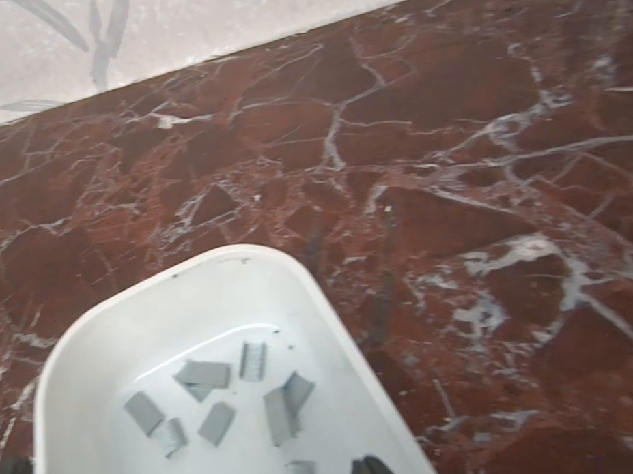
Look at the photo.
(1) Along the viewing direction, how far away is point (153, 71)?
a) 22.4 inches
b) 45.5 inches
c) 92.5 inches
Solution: a
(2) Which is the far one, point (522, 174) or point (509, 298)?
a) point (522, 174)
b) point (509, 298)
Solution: a
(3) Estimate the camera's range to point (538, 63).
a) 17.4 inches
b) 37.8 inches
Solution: a
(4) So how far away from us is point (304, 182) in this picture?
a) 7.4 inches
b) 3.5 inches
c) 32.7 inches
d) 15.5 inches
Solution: d
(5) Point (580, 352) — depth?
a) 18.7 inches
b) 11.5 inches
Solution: b
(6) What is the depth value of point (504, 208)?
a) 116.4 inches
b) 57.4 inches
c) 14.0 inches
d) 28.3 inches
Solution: c
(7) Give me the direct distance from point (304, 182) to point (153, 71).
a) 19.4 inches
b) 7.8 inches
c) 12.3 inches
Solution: c
